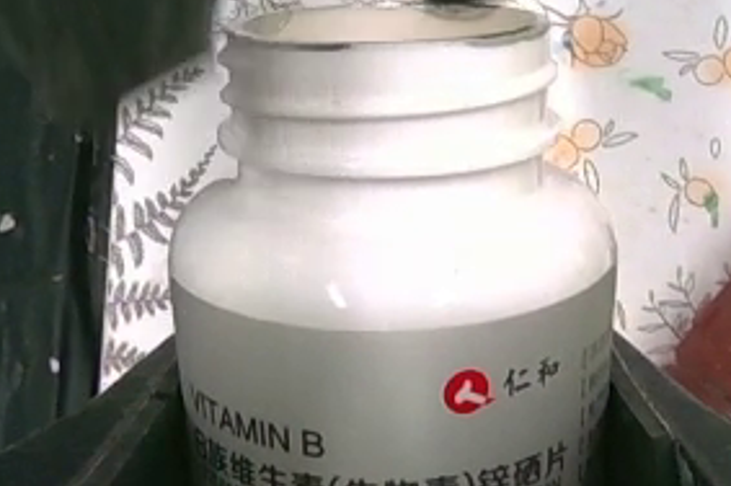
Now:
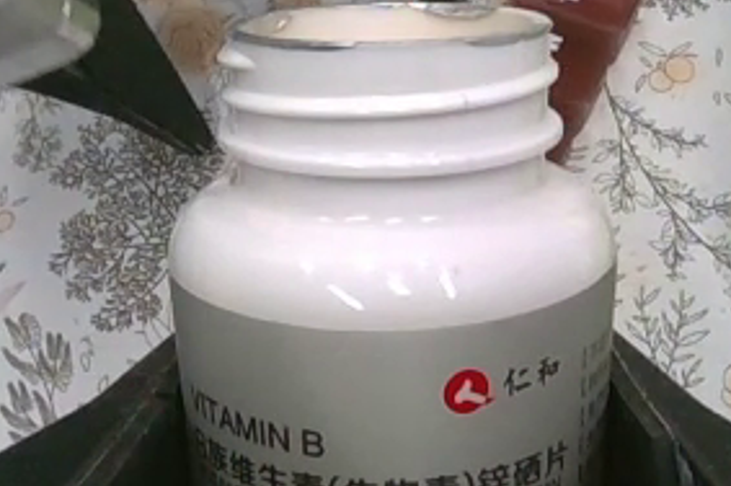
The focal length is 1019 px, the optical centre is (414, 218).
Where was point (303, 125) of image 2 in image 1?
moved
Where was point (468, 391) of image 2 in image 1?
moved
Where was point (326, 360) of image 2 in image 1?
moved
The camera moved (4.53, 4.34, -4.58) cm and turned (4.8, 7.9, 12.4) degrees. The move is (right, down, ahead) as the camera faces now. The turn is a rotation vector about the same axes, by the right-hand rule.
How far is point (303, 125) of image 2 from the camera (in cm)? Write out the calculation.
Match in image 1: it moved, so can't triangulate
Depth by eye ~ 9.6 cm
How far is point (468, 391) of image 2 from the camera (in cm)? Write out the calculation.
Match in image 1: it moved, so can't triangulate
Depth by eye ~ 9.6 cm
